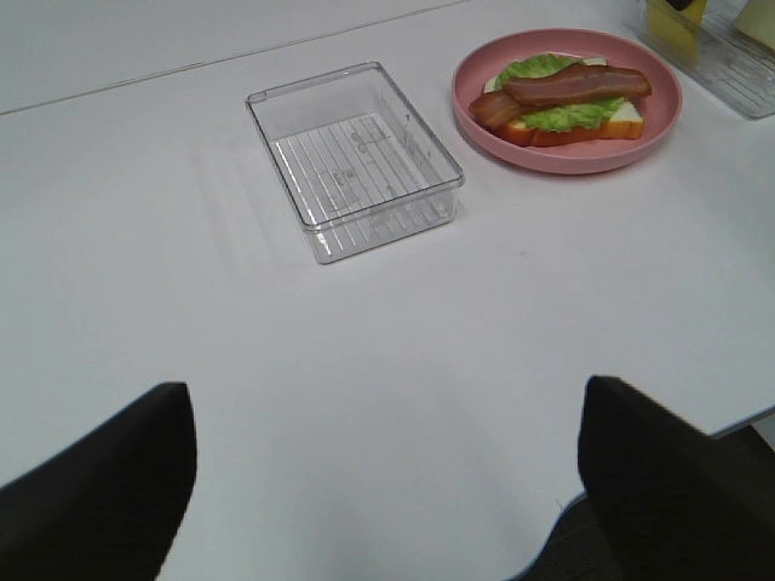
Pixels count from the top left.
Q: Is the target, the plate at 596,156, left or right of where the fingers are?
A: right
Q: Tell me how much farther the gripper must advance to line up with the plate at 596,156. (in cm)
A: 39.6cm
